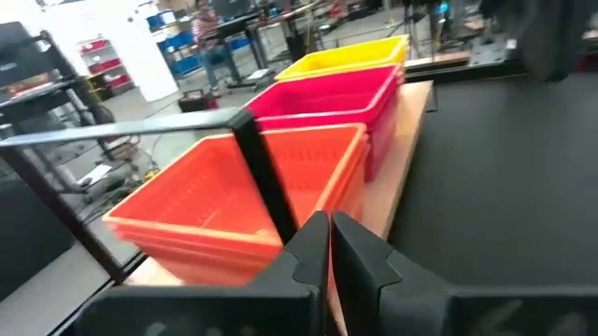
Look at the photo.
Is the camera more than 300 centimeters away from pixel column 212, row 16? yes
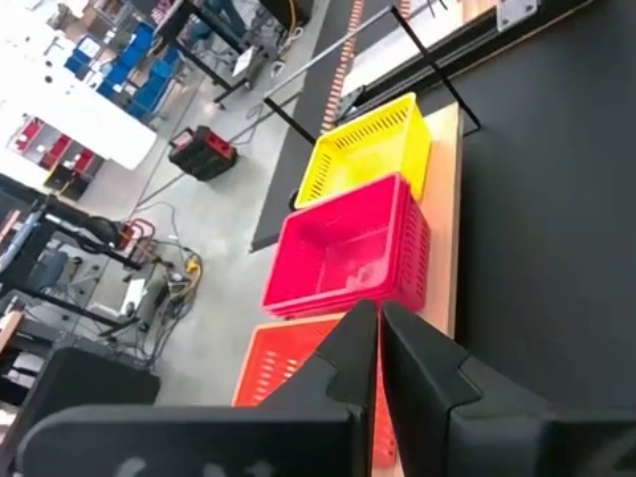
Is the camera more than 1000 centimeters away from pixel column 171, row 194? no
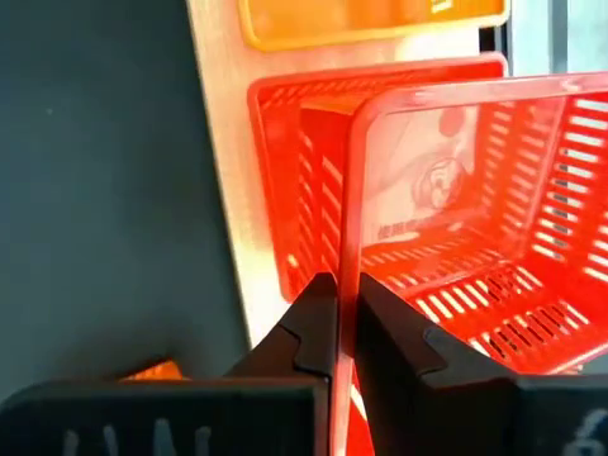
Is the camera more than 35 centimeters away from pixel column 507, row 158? no
